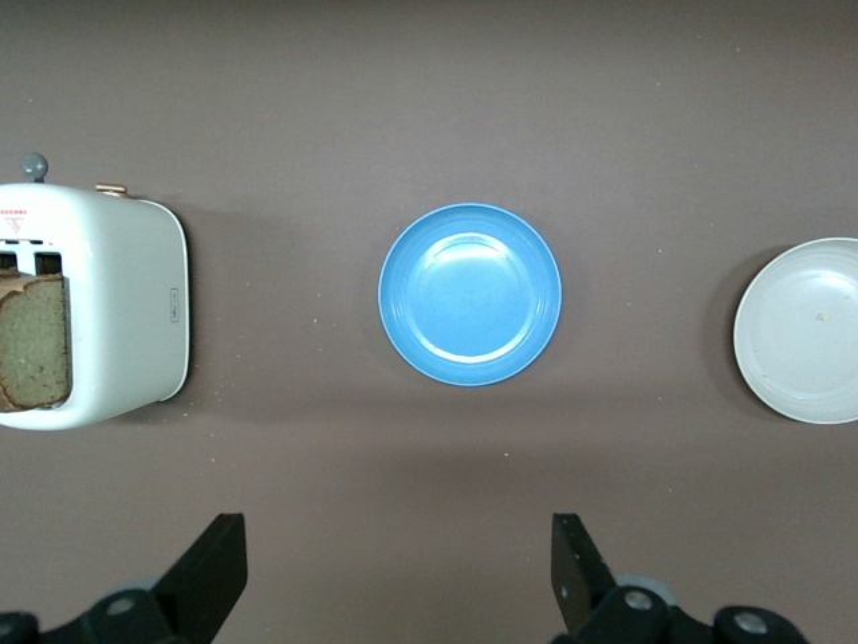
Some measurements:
- How far to go forward till I'm level with the blue plate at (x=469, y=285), in centimetres? Roughly is fine. Leave out the unit.
= 42
- Describe the move, relative to the hand, that would put the fingertips at the white toaster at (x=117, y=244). In centimetres, please. Roughly is fine.
= left by 28, up by 11, forward by 33
- How far laterally do the gripper fingers have to travel to be aligned with the blue plate, in centimetres? Roughly is fine.
= right by 5
